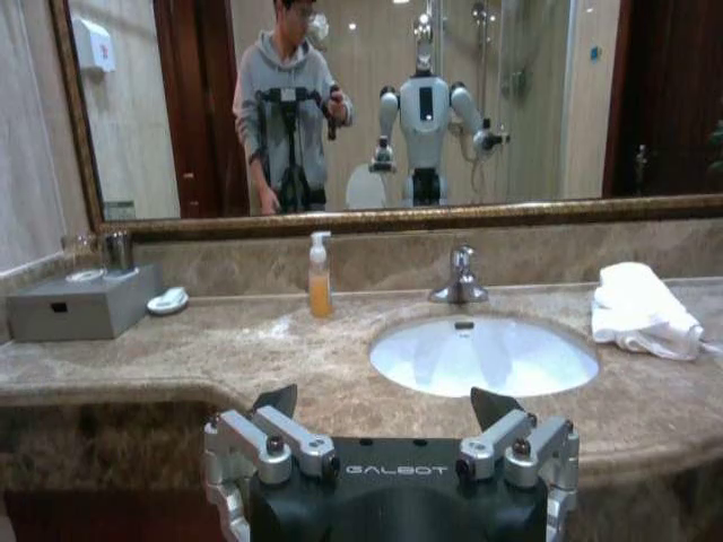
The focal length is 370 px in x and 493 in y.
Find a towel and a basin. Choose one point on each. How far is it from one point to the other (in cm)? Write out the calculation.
Towel: pixel (638, 311), depth: about 57.4 cm
Basin: pixel (485, 353), depth: about 73.7 cm
Gap across the image: about 20.7 cm
Depth gap = 73.7 - 57.4 = 16.3 cm
Total distance = sqrt(gap across the image^2 + depth gap^2) = sqrt(20.7^2 + 16.3^2) = 26.3 cm
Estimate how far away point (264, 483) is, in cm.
11.0
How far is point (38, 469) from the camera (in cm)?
64.2
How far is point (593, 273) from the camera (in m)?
0.813
